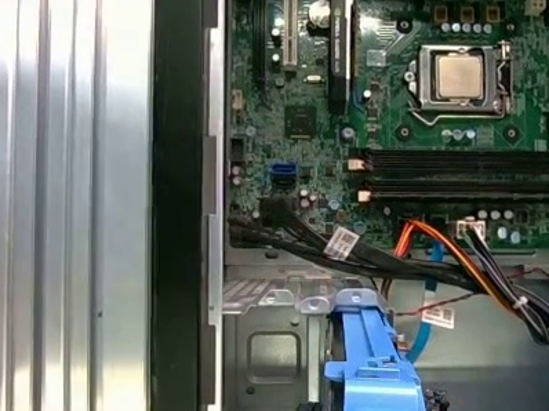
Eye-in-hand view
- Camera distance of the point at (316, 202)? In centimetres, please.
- 36.9 centimetres.
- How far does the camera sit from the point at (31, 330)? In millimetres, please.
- 403 millimetres.
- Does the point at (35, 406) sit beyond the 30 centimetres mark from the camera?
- Yes.
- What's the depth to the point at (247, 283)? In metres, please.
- 0.345 metres.
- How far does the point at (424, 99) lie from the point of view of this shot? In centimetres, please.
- 36.5 centimetres.
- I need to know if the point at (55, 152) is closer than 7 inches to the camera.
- No.
